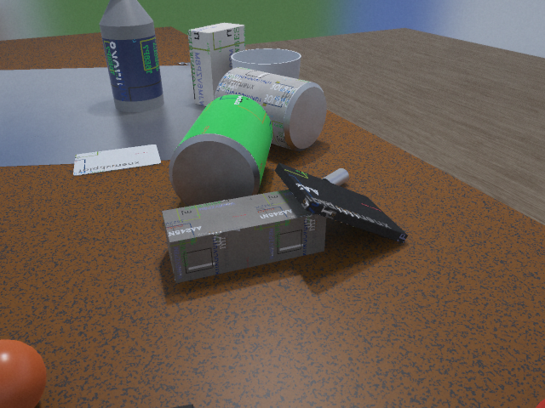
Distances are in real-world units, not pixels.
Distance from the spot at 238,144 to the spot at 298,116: 14cm
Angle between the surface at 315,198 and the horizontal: 28°
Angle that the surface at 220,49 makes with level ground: 90°
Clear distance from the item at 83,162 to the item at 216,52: 14cm
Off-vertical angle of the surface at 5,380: 42°
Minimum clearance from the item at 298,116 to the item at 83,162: 8cm
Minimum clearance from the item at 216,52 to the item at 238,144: 17cm
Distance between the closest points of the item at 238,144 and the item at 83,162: 5cm
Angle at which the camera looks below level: 30°
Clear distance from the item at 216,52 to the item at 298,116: 7cm
